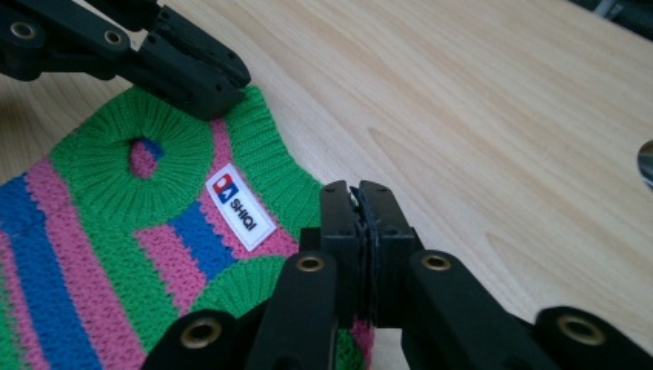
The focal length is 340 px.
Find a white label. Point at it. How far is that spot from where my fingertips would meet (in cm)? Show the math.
Where the fingertips would meet: at (352, 204), depth ≈ 11.2 cm
White label: at (244, 211), depth ≈ 12.3 cm
Ahead = object depth − fingertip depth = 12.3 − 11.2 = 1.1 cm
Right of the fingertips ≈ -3.9 cm
Down from the fingertips ≈ 0.3 cm
Total distance = √(ahead² + right² + down²) = √(1.1² + (-3.9)² + 0.3²) = 4.1 cm
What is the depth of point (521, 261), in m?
0.142
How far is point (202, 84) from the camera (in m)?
0.132
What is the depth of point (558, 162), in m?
0.167
